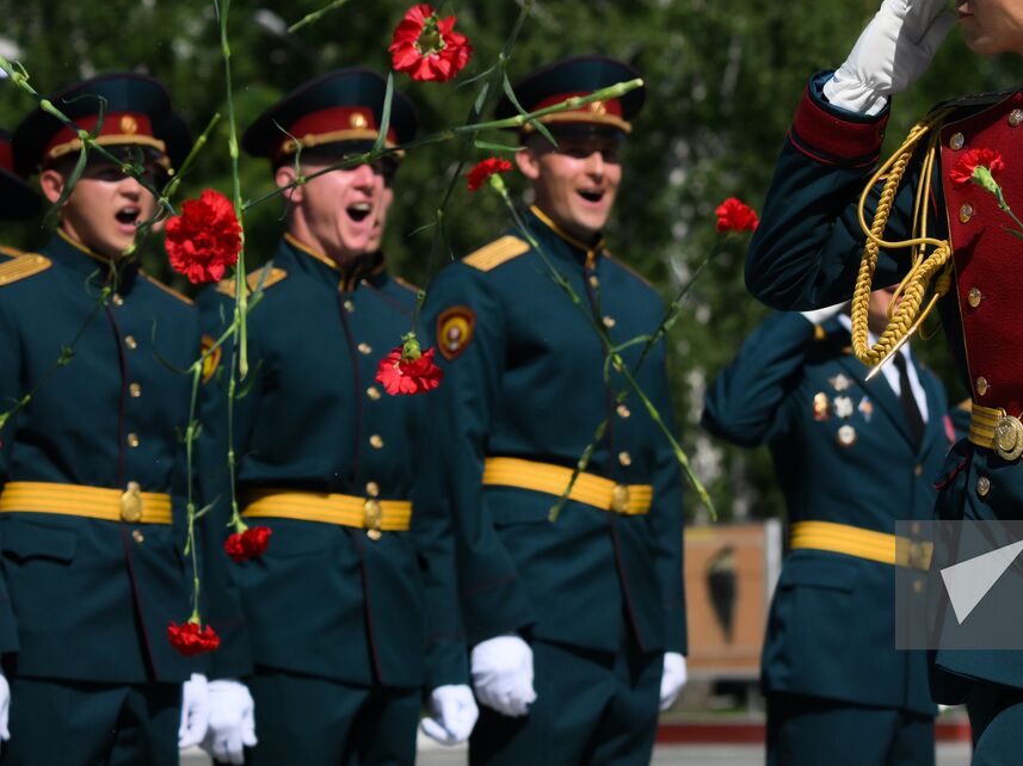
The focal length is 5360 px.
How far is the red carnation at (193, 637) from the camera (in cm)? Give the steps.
Edges: (167, 637), (219, 637)
Actual span ≈ 11.9 cm
Span in pixels = 219 - 167 = 52 px
Distance = focal length × actual span / span in pixels = 5360 × 11.9 / 52 = 1226.6 cm
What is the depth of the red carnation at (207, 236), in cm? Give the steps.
Edges: (203, 190), (203, 285)
Actual span ≈ 18.4 cm
Span in pixels = 285 - 190 = 95 px
Distance = focal length × actual span / span in pixels = 5360 × 18.4 / 95 = 1038.1 cm
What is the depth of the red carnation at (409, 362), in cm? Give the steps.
Edges: (375, 373), (443, 373)
Actual span ≈ 14.4 cm
Span in pixels = 443 - 375 = 68 px
Distance = focal length × actual span / span in pixels = 5360 × 14.4 / 68 = 1135.1 cm
